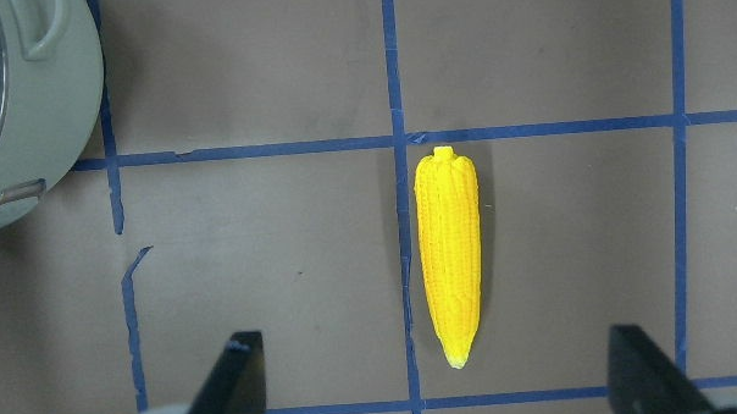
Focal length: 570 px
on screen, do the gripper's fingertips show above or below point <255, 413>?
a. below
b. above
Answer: b. above
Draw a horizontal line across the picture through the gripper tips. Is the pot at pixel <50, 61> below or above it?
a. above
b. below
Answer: a. above
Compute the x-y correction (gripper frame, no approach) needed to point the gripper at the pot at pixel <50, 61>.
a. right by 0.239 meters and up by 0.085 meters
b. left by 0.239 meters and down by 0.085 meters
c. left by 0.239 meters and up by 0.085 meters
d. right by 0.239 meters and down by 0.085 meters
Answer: c. left by 0.239 meters and up by 0.085 meters
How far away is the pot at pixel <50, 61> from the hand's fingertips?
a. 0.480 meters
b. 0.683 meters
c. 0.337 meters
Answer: c. 0.337 meters
